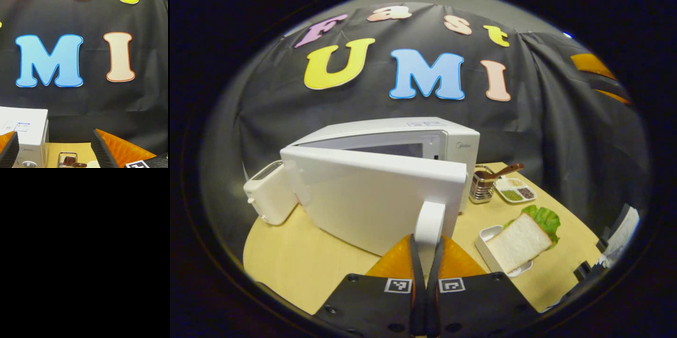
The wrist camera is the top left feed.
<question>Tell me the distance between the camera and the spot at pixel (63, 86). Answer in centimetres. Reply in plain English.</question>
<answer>From where the picture was taken, the spot at pixel (63, 86) is about 69.8 centimeters away.</answer>
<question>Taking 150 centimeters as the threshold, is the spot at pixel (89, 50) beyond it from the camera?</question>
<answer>no</answer>
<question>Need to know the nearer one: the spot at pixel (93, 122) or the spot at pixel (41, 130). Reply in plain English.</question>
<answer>Looking at the spot at pixel (93, 122) and the spot at pixel (41, 130), what sits nearer the lens is the spot at pixel (41, 130).</answer>
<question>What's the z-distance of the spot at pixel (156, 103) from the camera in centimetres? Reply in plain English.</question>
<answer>The camera sees the spot at pixel (156, 103) at a depth of 80.6 centimeters.</answer>
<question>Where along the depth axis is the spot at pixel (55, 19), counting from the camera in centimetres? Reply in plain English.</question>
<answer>The estimated depth of the spot at pixel (55, 19) from the camera is 64.5 centimeters.</answer>
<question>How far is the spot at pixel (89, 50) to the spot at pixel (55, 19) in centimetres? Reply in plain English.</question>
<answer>The actual distance between the spot at pixel (89, 50) and the spot at pixel (55, 19) is close to 25.1 centimeters.</answer>
